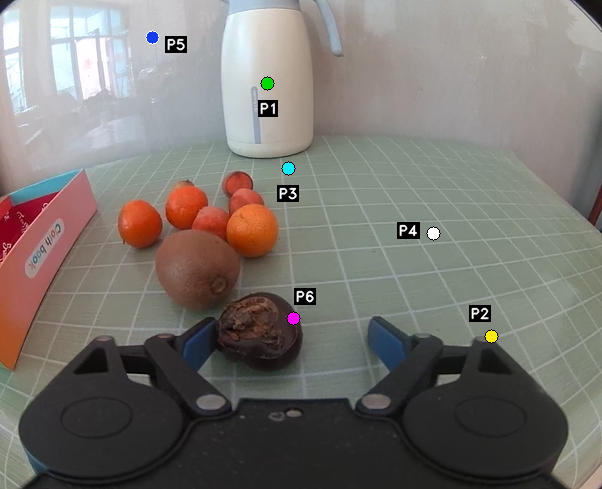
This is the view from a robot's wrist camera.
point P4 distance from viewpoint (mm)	233
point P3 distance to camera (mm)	339
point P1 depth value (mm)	302
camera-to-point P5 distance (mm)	329
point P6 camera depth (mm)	143
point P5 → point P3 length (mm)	361
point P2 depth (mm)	146
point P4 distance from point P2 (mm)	113
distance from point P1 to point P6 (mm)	296
